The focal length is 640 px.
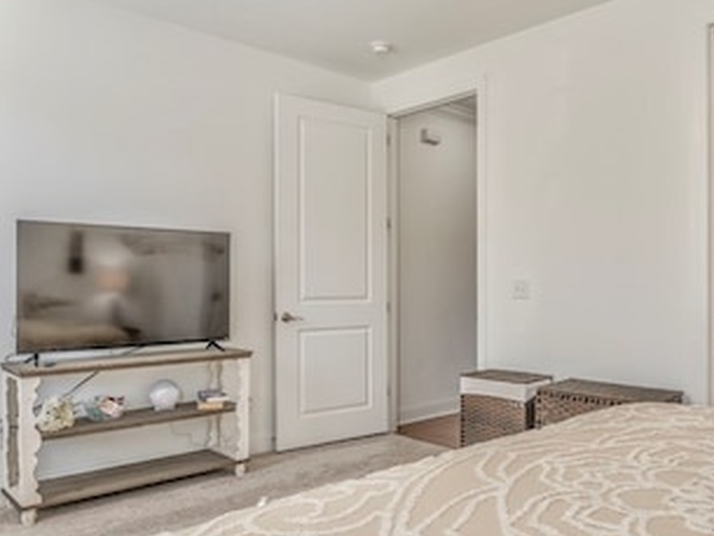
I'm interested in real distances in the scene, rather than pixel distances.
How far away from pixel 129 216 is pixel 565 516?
3255 millimetres

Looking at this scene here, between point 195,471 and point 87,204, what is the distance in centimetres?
154

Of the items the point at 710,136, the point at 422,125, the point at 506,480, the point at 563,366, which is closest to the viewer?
the point at 506,480

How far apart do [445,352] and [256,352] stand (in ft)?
6.22

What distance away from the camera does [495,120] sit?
3.87 meters

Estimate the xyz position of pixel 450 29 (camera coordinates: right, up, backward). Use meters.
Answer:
(0.58, 1.41, -3.75)

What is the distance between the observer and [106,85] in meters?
3.72

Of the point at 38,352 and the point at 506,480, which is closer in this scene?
the point at 506,480

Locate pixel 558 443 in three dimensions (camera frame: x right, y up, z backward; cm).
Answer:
(49, -42, -148)

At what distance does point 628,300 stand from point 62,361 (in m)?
2.91

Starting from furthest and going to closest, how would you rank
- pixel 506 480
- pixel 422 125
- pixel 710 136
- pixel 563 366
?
pixel 422 125 → pixel 563 366 → pixel 710 136 → pixel 506 480

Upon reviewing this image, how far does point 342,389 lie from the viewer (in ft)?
14.4

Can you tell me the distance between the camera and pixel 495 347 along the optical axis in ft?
12.6

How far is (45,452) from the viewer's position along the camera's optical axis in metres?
3.47

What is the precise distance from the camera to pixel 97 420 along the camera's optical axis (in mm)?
3337

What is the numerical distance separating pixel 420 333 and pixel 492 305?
1.48 metres

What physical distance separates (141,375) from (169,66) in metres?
1.80

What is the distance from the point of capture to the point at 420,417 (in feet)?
17.1

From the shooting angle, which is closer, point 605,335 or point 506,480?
point 506,480

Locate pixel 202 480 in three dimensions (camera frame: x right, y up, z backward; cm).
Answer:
(-81, -117, -359)

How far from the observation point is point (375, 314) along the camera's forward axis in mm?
4564

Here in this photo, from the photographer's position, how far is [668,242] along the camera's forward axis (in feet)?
9.84
